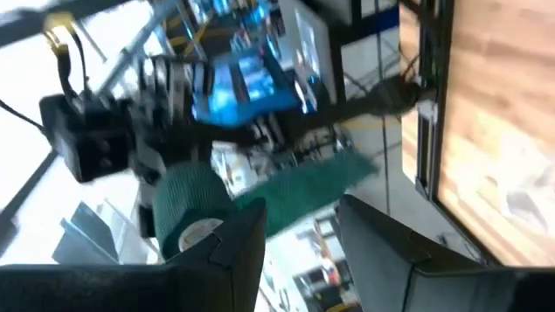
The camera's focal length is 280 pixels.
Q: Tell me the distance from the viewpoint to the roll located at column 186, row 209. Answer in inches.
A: 6.6 inches.
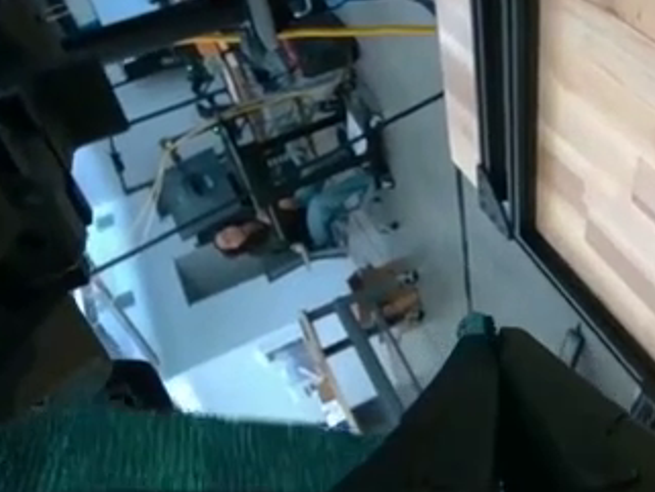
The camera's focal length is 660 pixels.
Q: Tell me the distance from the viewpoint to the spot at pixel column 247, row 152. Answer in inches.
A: 160.9 inches.
